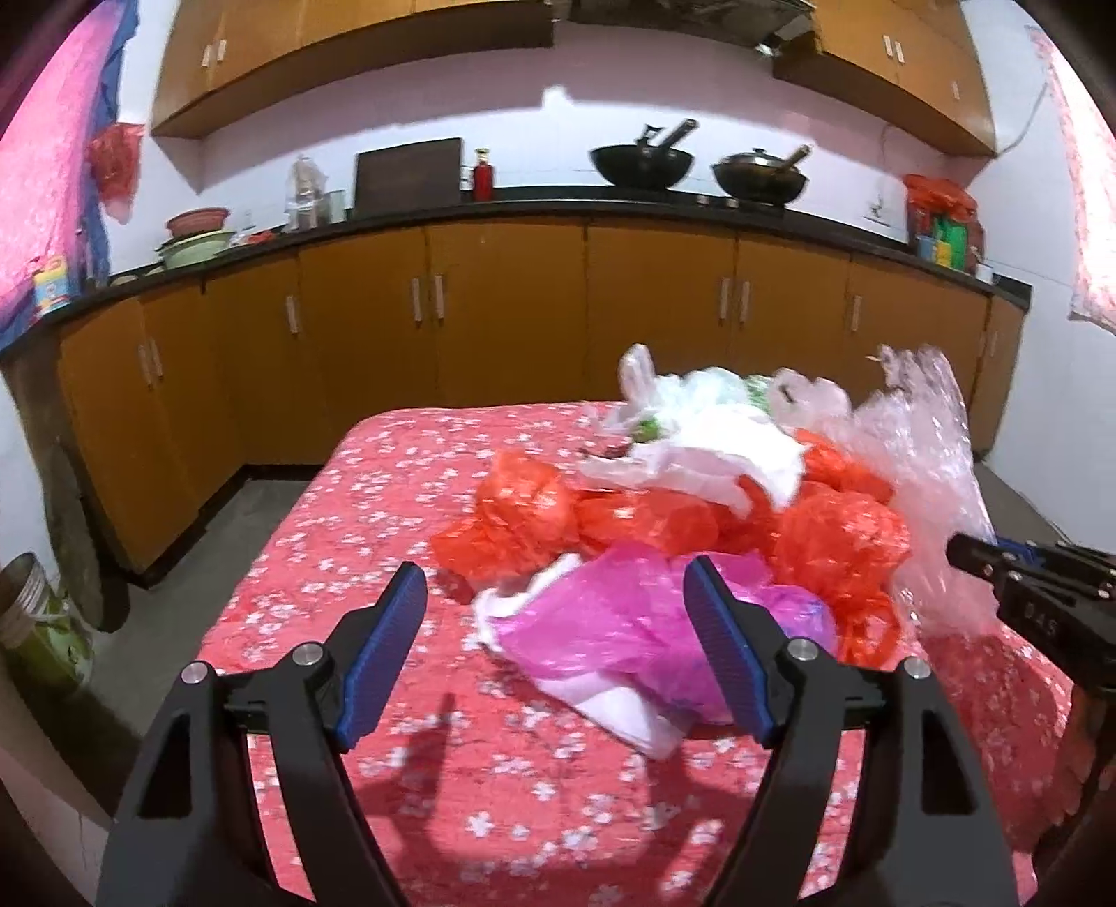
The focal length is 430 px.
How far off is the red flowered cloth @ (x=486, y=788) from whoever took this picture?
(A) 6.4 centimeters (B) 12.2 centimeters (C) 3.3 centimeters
(B)
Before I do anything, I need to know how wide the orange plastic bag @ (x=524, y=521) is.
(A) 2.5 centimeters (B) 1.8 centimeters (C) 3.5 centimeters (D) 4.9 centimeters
(D)
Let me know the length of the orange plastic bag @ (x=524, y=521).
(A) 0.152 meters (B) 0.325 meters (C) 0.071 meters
(C)
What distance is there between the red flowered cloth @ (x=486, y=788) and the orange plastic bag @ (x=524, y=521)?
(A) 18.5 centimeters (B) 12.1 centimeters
(B)
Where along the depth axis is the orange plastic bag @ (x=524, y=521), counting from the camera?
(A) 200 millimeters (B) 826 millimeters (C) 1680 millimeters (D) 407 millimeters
(A)
